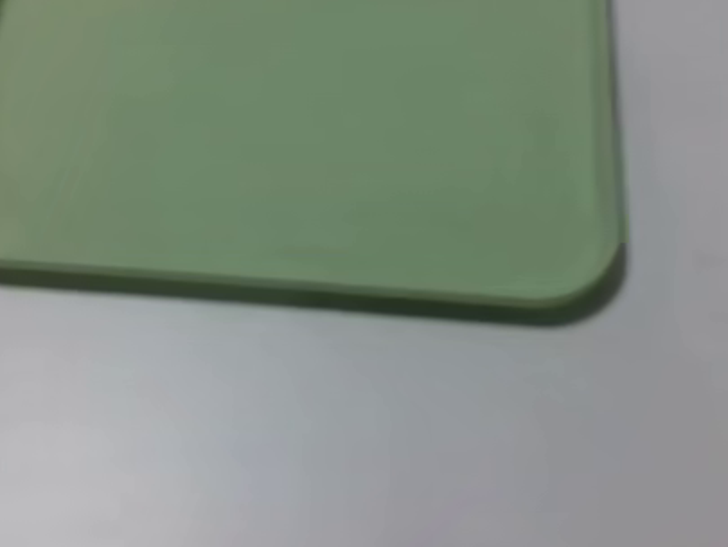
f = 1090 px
Camera-to-point at (97, 53) range, in centimetres?
Answer: Somewhere near 45.1 centimetres.
In this photo, does the point at (615, 457) lie less than 50 centimetres from the point the shot was taken from? True or false?
Answer: True.
Distance, the point at (615, 457) to the point at (671, 385), in centimetres?
Answer: Estimated: 3.4 centimetres.
The point at (288, 315) to the point at (211, 295), how far, in centimetres?
Answer: I'd say 3.0 centimetres.
From where this photo was taken, how far away is the point at (239, 544), in centimetres?
Answer: 35.4 centimetres, roughly.
What's the camera's distance to the point at (223, 117), in centimetres?
Answer: That's 43.4 centimetres.
I need the actual distance from the point at (97, 53) to the point at (239, 544), not the on-screen one. Measure in centimetres.
Answer: It comes to 21.5 centimetres.
